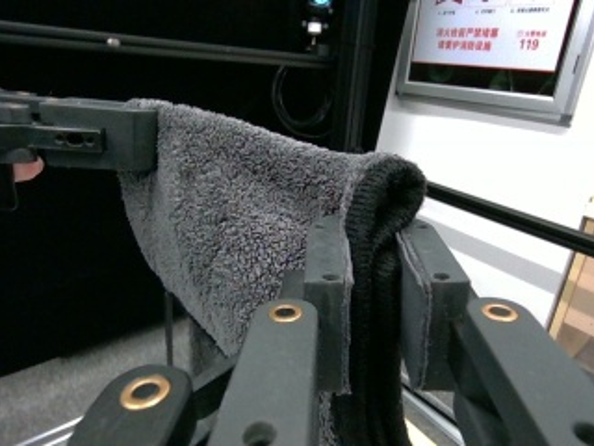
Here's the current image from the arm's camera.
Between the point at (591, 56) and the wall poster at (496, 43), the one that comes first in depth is the point at (591, 56).
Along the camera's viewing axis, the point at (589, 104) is 102.3 cm out.
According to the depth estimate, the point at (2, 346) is 116.3 cm from the camera.
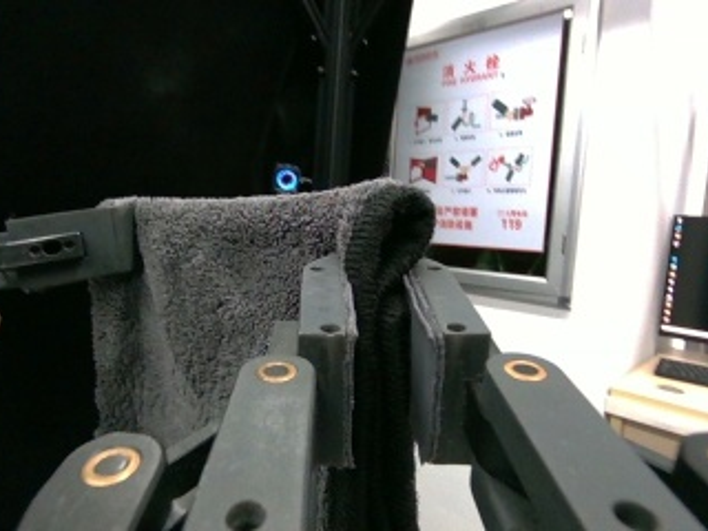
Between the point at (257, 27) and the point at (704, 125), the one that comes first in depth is the point at (257, 27).
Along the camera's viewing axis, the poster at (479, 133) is 135.0 cm out.
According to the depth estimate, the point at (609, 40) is 118.1 cm from the camera.
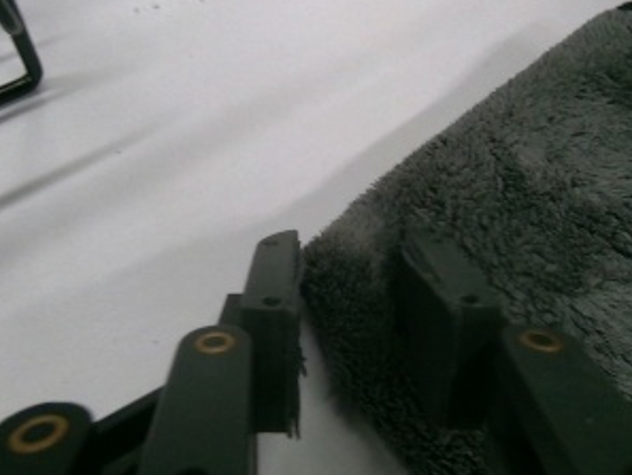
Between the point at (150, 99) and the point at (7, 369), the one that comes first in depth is the point at (7, 369).
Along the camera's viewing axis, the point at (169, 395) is 5.6 cm out.
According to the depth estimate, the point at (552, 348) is 6.6 cm from the camera.
